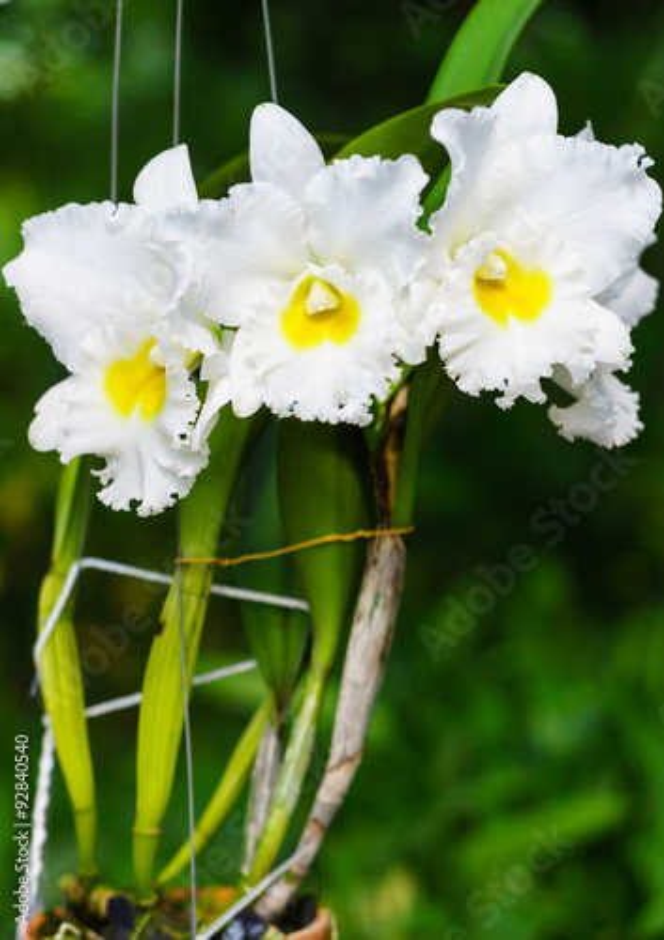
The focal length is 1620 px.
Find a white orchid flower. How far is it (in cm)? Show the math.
Location: (535, 247)
Opposite edges: (531, 397), (538, 81)
Span in pixels = √((538 - 531)² + (397 - 81)²) = 316 px
Real span ≈ 12.5 cm
Depth = focal length × real span / span in pixels = 1620 × 12.5 / 316 = 64.1 cm
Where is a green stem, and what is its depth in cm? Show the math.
Location: (168, 645)
Opposite edges: (138, 897), (228, 408)
Span in pixels = √((228 - 138)² + (897 - 408)²) = 497 px
Real span ≈ 22.2 cm
Depth = focal length × real span / span in pixels = 1620 × 22.2 / 497 = 72.4 cm
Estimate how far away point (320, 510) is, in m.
0.709
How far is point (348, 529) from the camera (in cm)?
71.6
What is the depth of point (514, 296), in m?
0.647
